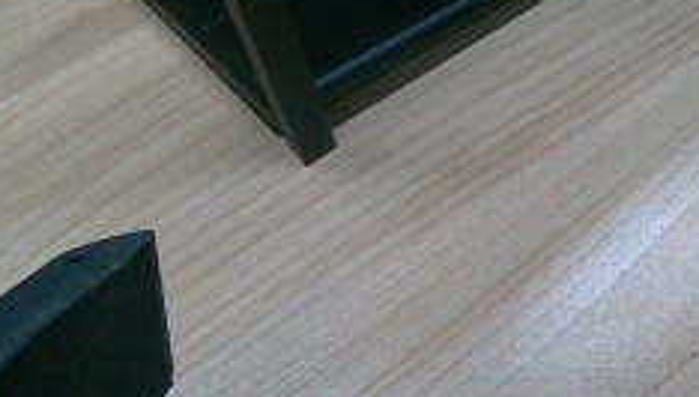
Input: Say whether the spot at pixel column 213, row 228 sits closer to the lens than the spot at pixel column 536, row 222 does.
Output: no
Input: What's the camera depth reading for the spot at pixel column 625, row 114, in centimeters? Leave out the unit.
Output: 17.3
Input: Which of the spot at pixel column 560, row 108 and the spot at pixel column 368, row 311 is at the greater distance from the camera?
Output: spot at pixel column 560, row 108
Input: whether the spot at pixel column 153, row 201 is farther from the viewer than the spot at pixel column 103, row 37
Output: no
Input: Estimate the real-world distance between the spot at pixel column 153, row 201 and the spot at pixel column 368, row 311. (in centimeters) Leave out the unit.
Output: 7.9
